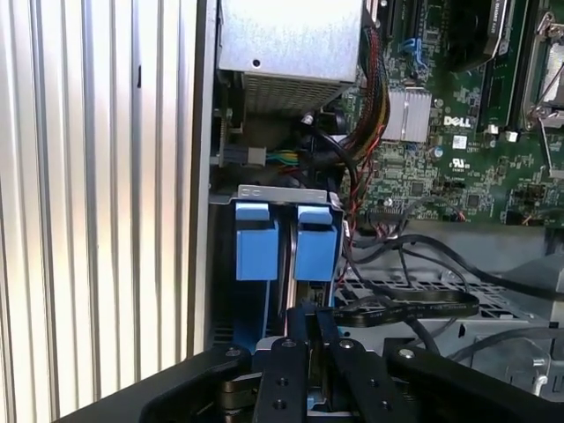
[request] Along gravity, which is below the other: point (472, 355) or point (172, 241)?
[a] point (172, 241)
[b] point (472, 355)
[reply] [a]
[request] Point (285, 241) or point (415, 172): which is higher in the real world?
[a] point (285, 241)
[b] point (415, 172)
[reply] [a]
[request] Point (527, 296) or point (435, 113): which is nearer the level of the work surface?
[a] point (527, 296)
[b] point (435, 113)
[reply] [b]
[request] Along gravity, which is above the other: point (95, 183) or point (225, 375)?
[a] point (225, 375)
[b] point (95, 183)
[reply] [a]
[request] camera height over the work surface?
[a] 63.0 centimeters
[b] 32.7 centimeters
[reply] [b]
